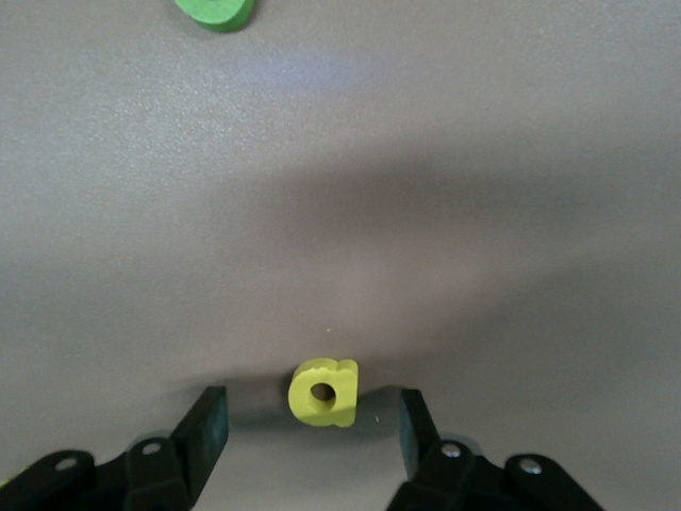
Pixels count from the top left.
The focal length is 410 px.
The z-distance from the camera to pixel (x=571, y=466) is 16.3 cm.
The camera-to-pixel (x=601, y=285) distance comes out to 14.6 cm.
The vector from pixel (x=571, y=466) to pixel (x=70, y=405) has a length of 20.0 cm.
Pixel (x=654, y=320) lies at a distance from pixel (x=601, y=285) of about 2.5 cm.
